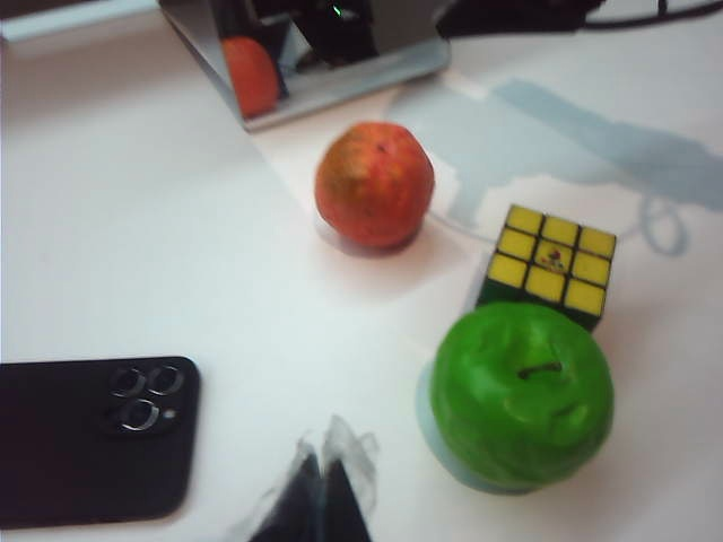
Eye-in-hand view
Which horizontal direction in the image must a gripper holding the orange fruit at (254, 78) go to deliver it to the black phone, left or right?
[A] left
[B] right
[A] left
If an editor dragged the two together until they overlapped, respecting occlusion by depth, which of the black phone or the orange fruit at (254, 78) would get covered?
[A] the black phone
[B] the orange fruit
[B] the orange fruit
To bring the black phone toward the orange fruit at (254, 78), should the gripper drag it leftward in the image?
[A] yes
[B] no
[B] no
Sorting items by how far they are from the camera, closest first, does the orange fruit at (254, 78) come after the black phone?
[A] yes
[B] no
[A] yes
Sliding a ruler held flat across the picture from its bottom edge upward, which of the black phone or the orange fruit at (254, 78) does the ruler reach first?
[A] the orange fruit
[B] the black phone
[B] the black phone
